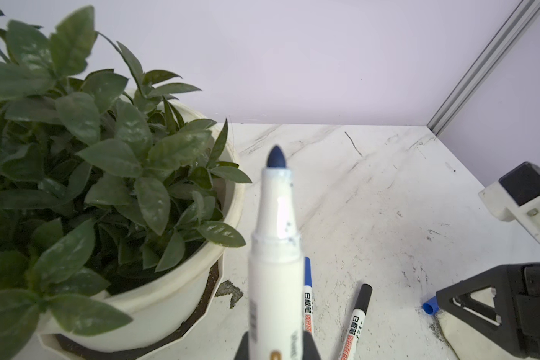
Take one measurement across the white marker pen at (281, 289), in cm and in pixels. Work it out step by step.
Actual size ≈ 1.2 cm
Edge pixels: (248, 289), (303, 290)
Size in pixels = √((303 − 248)² + (290 − 289)²) = 55 px
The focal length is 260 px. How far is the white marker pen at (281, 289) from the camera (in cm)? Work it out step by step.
Distance from the camera = focal length × actual size / size in pixels = 260 × 1.2 / 55 = 5.7 cm
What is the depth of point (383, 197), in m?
0.439
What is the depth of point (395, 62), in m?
0.504
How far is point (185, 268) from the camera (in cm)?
12.9
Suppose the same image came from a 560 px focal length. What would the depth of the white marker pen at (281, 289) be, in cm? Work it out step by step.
Distance from the camera = focal length × actual size / size in pixels = 560 × 1.2 / 55 = 12.2 cm
